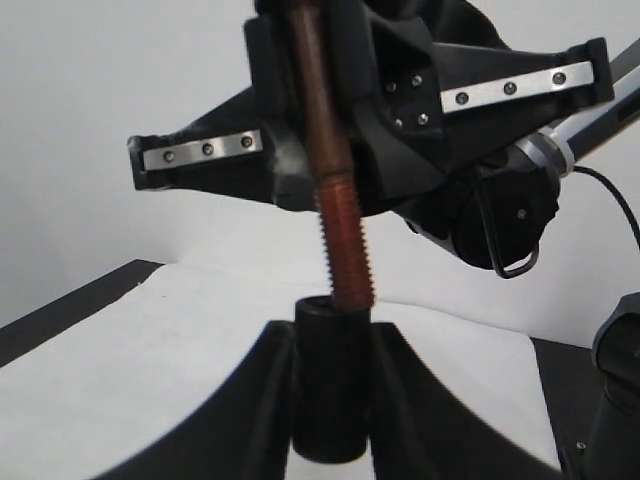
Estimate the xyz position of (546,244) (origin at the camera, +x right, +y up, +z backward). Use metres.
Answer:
(0.309, -0.035, -0.681)

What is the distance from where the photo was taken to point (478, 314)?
2.459ft

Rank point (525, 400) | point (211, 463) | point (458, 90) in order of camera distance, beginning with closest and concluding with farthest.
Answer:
point (211, 463) < point (458, 90) < point (525, 400)

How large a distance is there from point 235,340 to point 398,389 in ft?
1.908

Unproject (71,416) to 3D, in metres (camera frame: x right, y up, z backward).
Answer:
(-0.240, -0.191, -0.480)

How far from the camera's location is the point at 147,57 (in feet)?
2.360

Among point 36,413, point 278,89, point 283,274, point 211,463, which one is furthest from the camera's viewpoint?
point 283,274

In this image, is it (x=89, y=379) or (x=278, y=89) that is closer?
(x=278, y=89)

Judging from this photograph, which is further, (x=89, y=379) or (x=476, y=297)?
(x=476, y=297)

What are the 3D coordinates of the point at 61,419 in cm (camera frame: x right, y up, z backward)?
(-24.7, -19.2, -47.6)

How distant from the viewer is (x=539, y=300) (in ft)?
2.333

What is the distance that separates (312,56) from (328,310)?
5.2 cm

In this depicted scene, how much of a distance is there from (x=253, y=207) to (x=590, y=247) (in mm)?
481

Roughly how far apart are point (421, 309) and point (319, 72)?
721mm

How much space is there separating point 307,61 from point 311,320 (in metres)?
0.053

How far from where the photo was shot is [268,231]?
2.563 ft

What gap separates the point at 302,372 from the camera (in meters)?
0.105

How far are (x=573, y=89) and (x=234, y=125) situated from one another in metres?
0.112

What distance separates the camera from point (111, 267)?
905 millimetres

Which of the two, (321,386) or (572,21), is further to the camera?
(572,21)

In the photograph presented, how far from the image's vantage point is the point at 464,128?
167mm

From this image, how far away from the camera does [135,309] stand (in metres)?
0.700

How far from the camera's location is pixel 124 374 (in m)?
0.553
